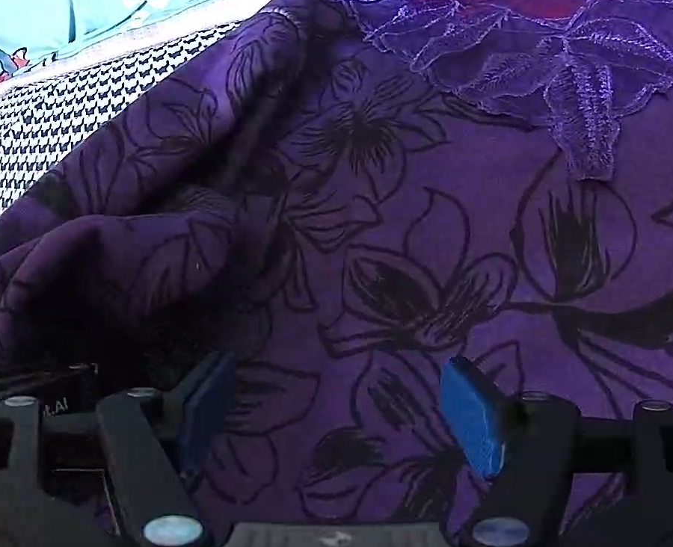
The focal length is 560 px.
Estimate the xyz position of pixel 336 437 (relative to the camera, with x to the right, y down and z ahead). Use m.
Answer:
(0.000, 0.055, 0.182)

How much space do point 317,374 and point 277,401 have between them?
1.8 cm

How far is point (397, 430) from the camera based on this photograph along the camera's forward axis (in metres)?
0.175

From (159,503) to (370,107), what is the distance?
235 mm

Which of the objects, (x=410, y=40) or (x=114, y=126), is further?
(x=410, y=40)

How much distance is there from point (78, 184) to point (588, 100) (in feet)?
0.760

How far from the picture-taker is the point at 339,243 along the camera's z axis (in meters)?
0.233

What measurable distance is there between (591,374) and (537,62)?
151 mm

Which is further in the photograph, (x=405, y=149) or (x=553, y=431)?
(x=405, y=149)

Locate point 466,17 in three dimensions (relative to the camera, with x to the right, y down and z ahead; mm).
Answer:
(73, -142, 282)

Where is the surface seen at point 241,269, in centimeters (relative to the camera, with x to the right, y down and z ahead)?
(-4.3, -0.2, 25.1)

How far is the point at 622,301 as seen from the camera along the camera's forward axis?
16.7 cm

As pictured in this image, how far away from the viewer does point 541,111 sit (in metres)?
0.223

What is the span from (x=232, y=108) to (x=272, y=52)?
42 millimetres

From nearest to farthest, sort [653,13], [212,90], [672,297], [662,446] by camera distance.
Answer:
[662,446] < [672,297] < [653,13] < [212,90]

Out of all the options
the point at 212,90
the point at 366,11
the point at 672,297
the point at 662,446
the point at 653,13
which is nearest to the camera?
the point at 662,446

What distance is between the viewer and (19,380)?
0.153 m

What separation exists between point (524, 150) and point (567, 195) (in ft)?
0.100

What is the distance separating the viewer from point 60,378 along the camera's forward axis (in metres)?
0.163

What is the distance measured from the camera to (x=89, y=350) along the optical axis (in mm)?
201

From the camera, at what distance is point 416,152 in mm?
241

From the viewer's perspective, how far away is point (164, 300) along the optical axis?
0.213 m

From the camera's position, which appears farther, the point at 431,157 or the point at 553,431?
the point at 431,157
